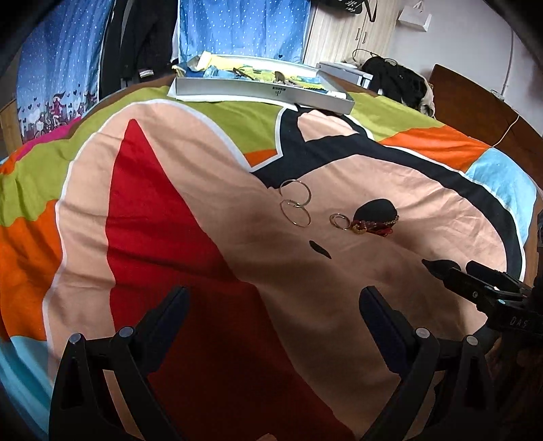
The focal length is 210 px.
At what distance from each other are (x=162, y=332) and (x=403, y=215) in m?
0.34

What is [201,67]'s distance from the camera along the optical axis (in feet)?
1.22

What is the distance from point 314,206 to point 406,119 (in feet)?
1.52

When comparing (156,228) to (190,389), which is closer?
(190,389)

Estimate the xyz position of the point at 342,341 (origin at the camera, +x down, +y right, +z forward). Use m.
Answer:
(0.082, 0.051, 0.130)

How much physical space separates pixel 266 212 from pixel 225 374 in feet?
0.55

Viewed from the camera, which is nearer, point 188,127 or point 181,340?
point 181,340

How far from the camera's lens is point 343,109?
34.8cm

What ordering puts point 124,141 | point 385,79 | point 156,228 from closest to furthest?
1. point 156,228
2. point 124,141
3. point 385,79

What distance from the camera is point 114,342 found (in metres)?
0.05

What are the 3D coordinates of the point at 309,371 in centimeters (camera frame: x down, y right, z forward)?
(9.8, 2.5, 11.6)

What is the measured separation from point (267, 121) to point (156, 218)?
0.705 ft

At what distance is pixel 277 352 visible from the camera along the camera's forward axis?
0.404ft

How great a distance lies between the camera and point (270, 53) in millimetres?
744

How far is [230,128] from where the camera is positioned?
0.27 meters

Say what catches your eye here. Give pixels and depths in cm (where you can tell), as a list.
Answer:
- open tray (258,88): 29.4 cm
- bedspread (189,257): 18.0 cm
- small ring (338,221)

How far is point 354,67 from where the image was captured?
0.85 metres

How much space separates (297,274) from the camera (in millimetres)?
170
